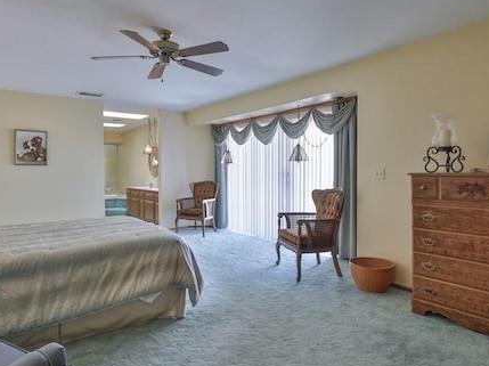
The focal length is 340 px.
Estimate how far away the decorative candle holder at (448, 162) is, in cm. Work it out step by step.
Edges: (422, 159), (465, 159)
Real size ~ 39.2 cm
Apparent size = 465 - 422 = 43 px
Distance from the camera = focal length * real size / apparent size = 340 * 39.2 / 43 = 310.0 cm
